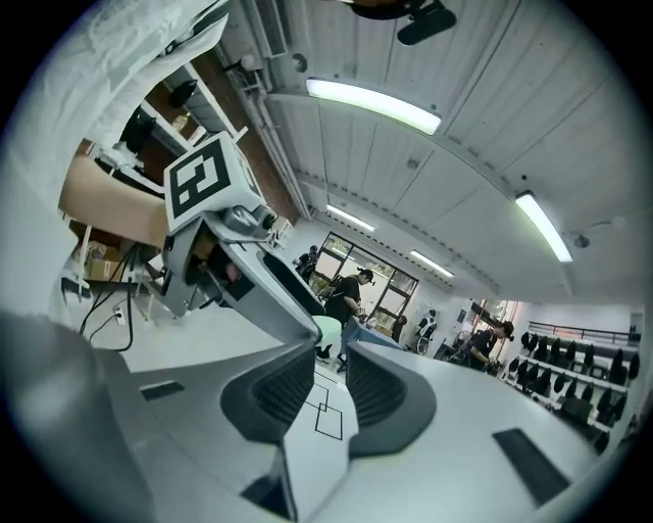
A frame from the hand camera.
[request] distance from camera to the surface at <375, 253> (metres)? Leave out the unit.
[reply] 4.70
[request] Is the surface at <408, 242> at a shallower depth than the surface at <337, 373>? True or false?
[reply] false
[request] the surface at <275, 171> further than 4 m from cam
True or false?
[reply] false
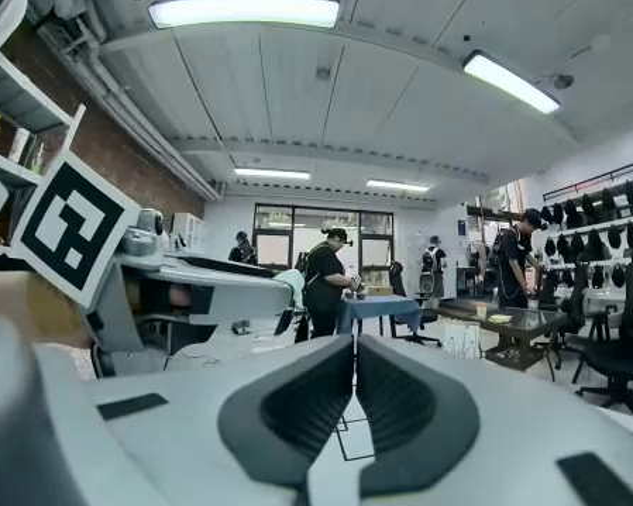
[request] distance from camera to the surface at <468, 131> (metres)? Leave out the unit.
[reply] 2.12
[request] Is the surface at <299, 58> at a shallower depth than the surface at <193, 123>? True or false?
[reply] true
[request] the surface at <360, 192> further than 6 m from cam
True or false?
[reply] false
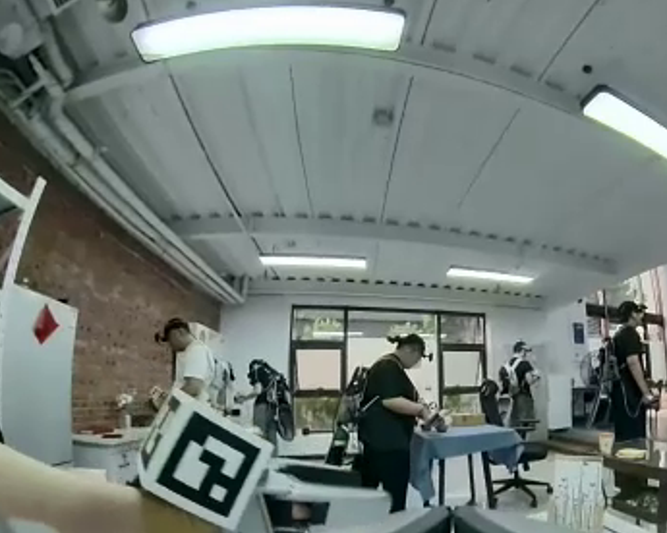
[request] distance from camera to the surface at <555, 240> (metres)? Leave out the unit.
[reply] 2.95
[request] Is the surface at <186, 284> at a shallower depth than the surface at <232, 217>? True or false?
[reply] false
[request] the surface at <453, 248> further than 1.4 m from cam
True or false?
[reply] true
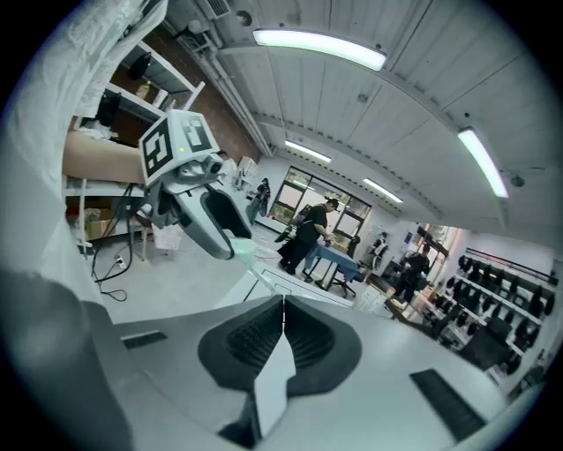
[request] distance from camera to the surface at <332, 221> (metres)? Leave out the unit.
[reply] 4.62
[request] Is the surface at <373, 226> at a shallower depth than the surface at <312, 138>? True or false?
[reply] false
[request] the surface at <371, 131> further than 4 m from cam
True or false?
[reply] false
